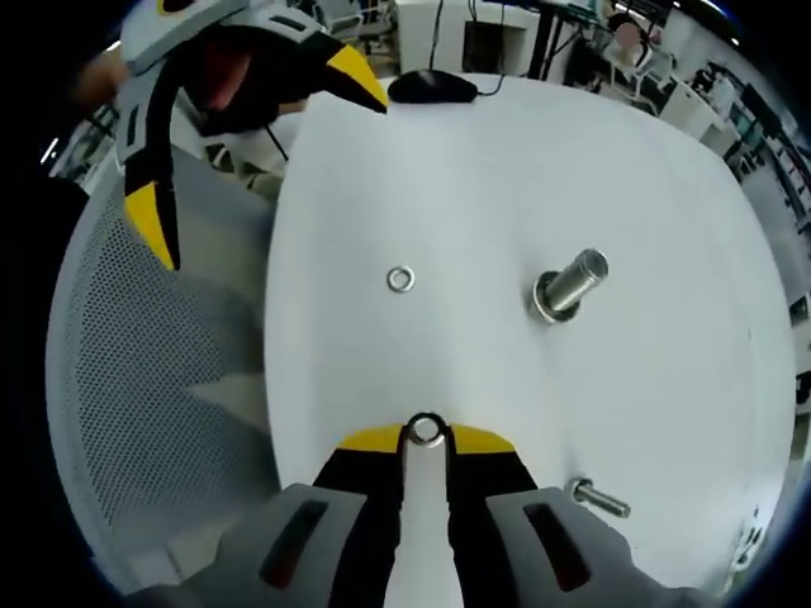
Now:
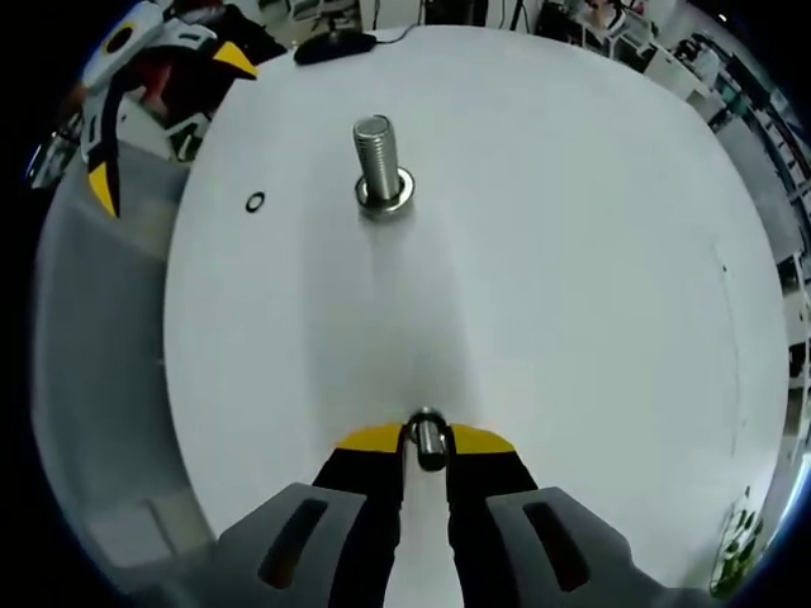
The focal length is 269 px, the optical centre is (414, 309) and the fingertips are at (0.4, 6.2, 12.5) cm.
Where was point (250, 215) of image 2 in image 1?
[396, 296]
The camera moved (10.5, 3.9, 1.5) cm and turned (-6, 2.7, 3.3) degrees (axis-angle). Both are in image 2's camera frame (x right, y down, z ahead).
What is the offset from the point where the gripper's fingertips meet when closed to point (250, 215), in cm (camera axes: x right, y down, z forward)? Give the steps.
Match in image 1: (396, 296)
Lens distortion: too large to triangulate
Depth by eye ≈ 16.7 cm
Right of the camera ≈ -12.4 cm
Down from the camera ≈ -7.1 cm
From the fingertips = (right, down, depth) − fingertips = (-12.4, -7.1, 16.7) − (0.4, 6.2, 12.5) = (-12.8, -13.3, 4.2) cm
Between the fingers? no
